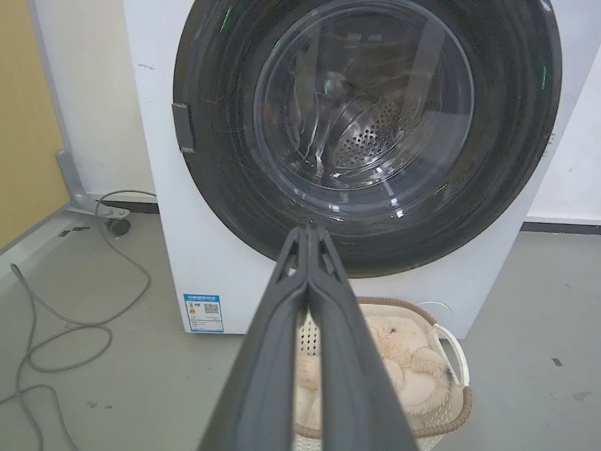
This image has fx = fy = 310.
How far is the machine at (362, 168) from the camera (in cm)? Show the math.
Actual size ~ 61.2 cm
Edge pixels: (151, 168), (546, 168)
Size in pixels = 546 - 151 = 395 px
Depth = focal length * actual size / size in pixels = 310 * 61.2 / 395 = 48.0 cm
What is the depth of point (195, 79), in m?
0.37
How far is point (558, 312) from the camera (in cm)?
81.0
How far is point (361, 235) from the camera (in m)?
0.50
